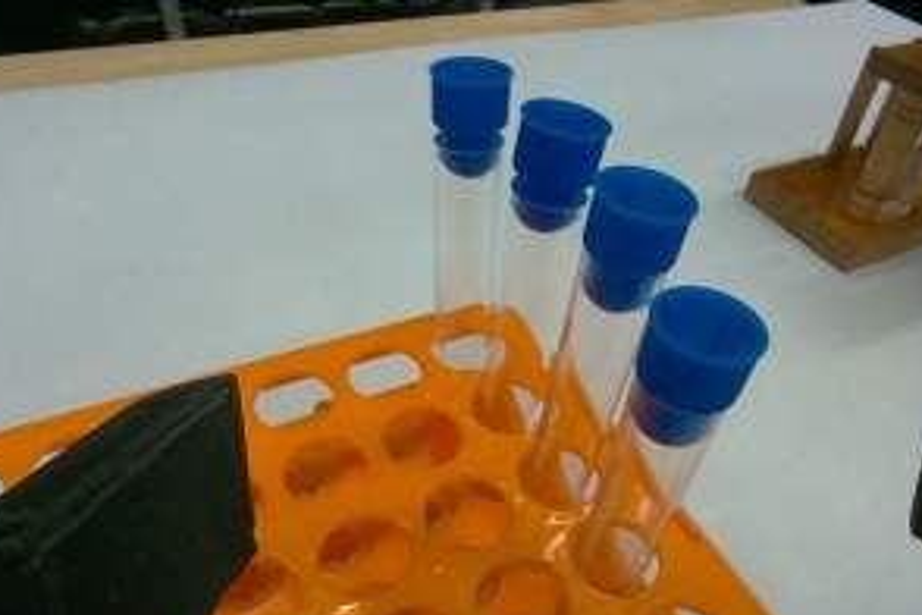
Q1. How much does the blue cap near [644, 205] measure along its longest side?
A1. 2.3 cm.

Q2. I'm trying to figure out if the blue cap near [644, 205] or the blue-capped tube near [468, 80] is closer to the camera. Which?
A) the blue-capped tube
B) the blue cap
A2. B

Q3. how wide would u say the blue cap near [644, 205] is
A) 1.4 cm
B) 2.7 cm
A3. A

